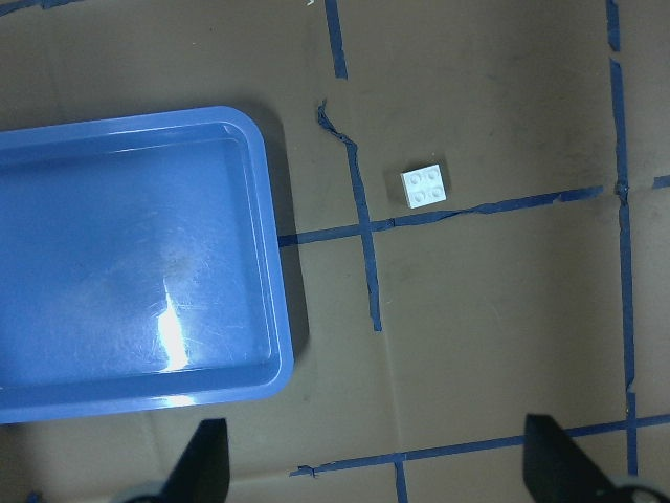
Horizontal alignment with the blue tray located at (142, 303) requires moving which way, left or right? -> left
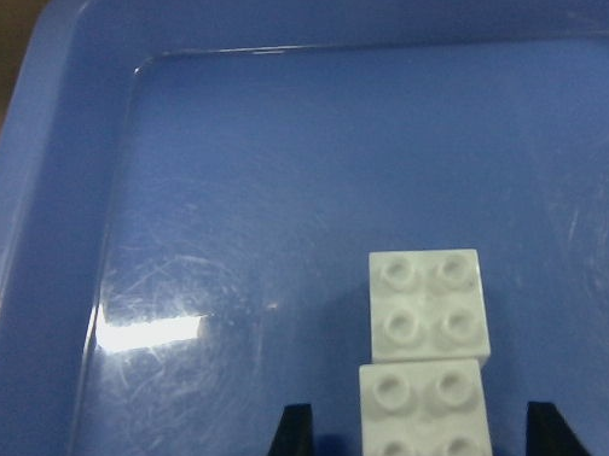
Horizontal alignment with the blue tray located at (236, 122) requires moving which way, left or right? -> left
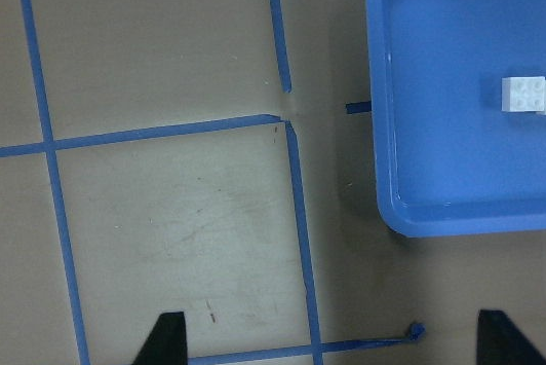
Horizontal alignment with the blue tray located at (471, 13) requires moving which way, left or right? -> right
